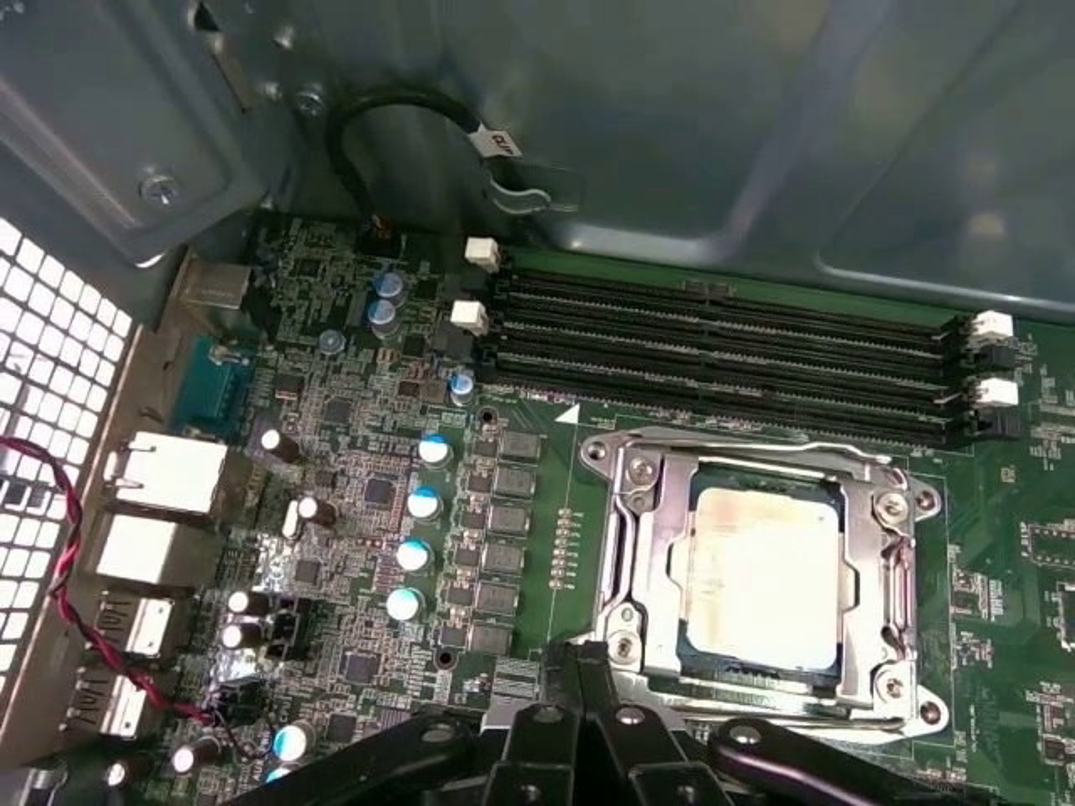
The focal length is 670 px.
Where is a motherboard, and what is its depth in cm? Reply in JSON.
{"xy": [338, 506], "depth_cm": 18.5}
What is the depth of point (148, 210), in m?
0.139
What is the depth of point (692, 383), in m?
0.197
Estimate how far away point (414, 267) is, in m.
0.208
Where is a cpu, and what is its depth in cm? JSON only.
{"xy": [765, 580], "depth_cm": 17.4}
